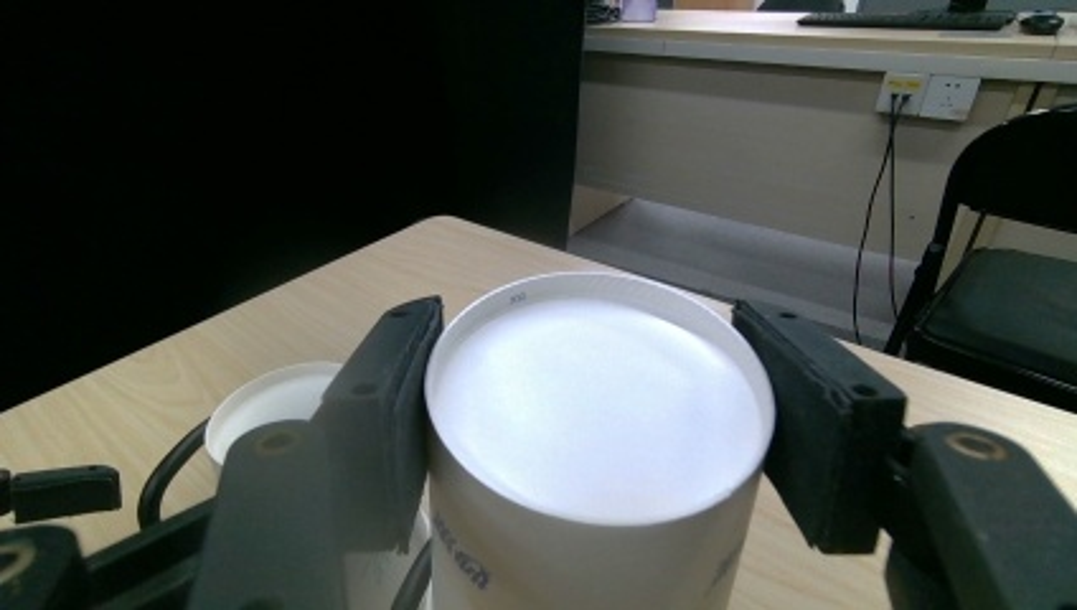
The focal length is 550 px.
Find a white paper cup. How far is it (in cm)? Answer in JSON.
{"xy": [600, 400], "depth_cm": 8.3}
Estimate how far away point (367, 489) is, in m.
0.07
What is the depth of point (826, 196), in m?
1.36
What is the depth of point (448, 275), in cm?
55.1
